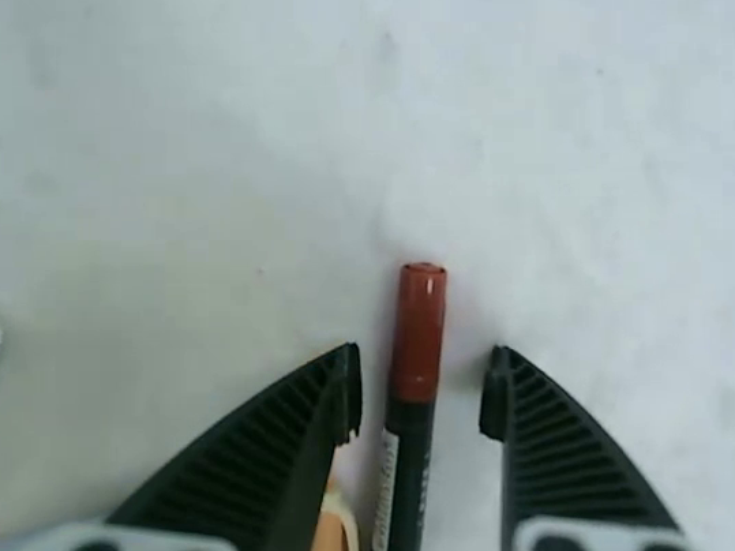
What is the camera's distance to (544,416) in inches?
4.17

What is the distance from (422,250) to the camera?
13.5 centimetres

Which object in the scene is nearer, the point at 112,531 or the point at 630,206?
the point at 112,531

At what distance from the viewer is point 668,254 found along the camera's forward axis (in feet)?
0.422

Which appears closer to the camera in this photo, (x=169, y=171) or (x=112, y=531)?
(x=112, y=531)

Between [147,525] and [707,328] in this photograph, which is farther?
[707,328]

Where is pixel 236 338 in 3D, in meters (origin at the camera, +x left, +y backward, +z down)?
(0.031, -0.147, 0.015)

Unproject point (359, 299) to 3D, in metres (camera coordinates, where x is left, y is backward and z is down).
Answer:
(0.002, -0.140, 0.005)

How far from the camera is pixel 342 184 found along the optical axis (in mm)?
134

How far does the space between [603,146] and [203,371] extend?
0.341ft

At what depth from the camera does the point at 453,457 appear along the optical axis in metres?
0.147

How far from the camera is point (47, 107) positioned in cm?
13.8

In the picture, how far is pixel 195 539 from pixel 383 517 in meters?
0.072

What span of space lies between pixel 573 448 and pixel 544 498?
0.040ft

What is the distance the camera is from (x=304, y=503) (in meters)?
0.101

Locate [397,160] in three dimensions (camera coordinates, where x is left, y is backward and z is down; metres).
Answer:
(-0.006, -0.131, -0.025)

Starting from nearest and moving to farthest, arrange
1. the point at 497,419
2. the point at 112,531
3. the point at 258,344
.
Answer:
the point at 112,531 < the point at 497,419 < the point at 258,344

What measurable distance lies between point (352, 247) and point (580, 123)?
5.5 cm

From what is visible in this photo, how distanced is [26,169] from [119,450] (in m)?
0.071

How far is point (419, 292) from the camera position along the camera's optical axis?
0.131 meters

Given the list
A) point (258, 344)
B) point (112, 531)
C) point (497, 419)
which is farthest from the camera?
point (258, 344)

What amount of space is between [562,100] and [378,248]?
0.050m

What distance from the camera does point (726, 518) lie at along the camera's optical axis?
0.142 metres
